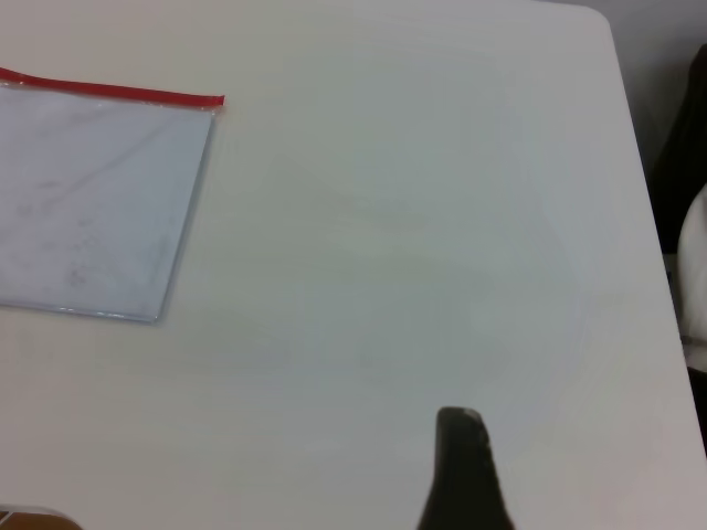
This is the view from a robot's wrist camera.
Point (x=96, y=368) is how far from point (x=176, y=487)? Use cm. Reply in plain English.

distance from point (x=176, y=487) to point (x=96, y=368) is roughly 10.7 centimetres

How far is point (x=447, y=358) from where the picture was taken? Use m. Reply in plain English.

The z-distance from the camera to point (x=447, y=358) is 0.509 metres.

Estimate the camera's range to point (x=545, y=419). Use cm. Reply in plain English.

Point (x=545, y=419) lies at roughly 49.0 centimetres from the camera.

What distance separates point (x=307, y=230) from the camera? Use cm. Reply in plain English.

In this image, the depth of point (x=307, y=230) is roughly 56.3 centimetres.

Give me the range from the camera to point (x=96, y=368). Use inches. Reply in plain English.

In camera coordinates, point (x=96, y=368) has a depth of 19.1 inches.

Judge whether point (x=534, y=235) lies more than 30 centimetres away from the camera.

yes

